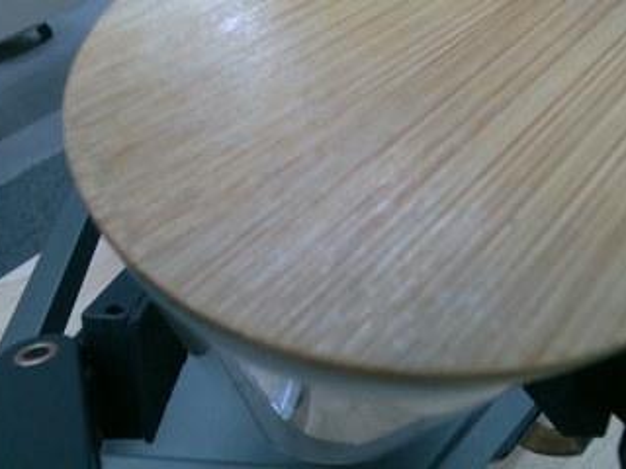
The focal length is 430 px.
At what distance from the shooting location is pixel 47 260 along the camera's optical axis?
17.2 centimetres

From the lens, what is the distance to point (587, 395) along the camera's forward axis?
0.08 m

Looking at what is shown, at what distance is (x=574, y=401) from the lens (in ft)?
0.25

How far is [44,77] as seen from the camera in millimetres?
1613

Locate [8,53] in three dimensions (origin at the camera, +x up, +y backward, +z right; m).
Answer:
(0.769, -1.726, -1.292)

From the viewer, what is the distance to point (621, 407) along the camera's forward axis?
0.07 meters

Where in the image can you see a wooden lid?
(386, 176)

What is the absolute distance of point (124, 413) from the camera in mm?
72

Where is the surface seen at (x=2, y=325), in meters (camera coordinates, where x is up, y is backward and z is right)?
(-0.069, -0.308, -0.235)

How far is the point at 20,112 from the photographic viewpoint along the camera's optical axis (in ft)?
4.90

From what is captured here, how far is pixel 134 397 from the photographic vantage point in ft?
0.24
